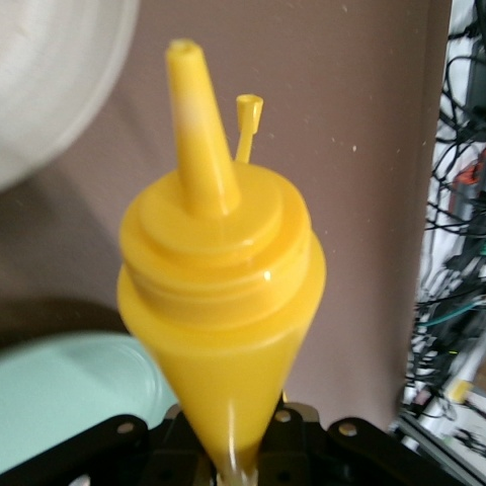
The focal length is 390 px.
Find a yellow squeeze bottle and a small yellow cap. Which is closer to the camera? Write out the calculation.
Yellow squeeze bottle: at (220, 304), depth: about 7.7 cm
Small yellow cap: at (246, 117), depth: about 21.6 cm
Compare the depths: 7.7 < 21.6
Closer to the camera: yellow squeeze bottle
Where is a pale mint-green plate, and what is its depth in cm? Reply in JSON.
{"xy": [41, 404], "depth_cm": 25.2}
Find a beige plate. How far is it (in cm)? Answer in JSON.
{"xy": [20, 81], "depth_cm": 16.6}
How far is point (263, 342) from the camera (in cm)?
8.2
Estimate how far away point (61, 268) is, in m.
0.226
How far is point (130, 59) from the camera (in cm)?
20.2
